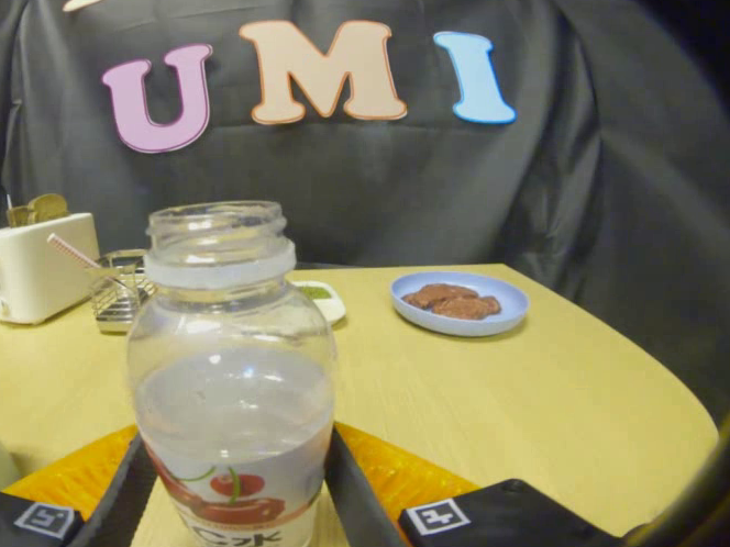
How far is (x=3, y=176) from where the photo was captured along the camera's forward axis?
60.1cm

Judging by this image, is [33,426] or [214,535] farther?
[33,426]

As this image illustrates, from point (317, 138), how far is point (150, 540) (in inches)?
31.51

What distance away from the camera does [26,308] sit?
0.338 metres

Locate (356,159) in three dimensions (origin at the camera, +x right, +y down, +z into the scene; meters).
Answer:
(-0.005, -0.283, 0.759)

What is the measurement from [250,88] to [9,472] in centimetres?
85.3

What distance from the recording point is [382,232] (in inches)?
31.97

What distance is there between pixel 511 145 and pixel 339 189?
1.445ft

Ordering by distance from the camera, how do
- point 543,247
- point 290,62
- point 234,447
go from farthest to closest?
point 543,247, point 290,62, point 234,447

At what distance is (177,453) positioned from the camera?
7.7cm

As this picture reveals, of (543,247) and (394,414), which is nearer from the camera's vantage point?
(394,414)

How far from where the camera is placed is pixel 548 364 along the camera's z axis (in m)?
0.345

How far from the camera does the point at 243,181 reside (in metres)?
0.752

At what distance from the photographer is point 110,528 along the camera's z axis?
0.053m

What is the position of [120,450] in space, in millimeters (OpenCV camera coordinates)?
(-79, 73, 89)

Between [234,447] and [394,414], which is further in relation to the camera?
[394,414]

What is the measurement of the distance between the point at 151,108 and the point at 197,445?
2.963 feet

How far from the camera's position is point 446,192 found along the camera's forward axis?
0.790 metres

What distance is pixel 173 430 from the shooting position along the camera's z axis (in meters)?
0.076

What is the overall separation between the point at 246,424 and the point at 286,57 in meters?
0.850

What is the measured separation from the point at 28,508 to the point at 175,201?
84.3 centimetres

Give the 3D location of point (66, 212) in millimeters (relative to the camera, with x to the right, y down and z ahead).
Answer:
(-510, -136, 465)

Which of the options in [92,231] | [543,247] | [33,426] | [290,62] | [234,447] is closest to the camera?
[234,447]
